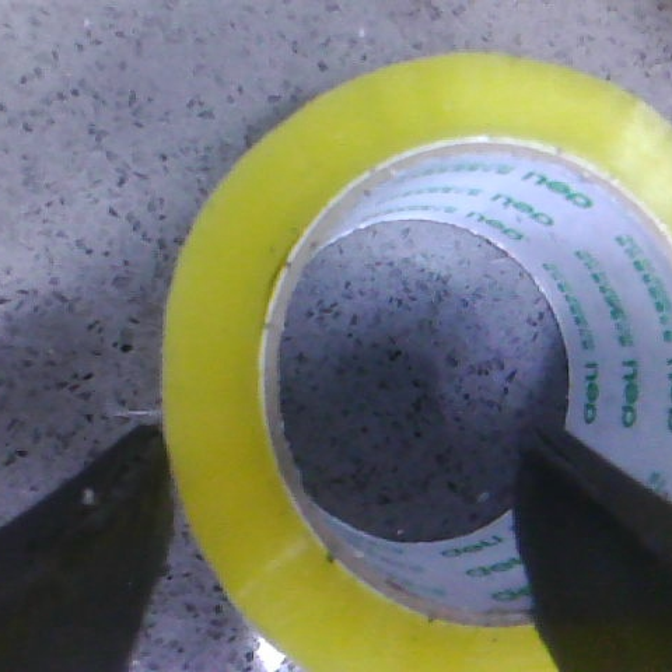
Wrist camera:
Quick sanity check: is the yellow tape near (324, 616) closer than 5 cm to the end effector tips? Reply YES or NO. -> YES.
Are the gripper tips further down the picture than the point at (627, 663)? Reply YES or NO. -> NO.
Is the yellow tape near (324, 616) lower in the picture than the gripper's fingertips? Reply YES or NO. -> YES.
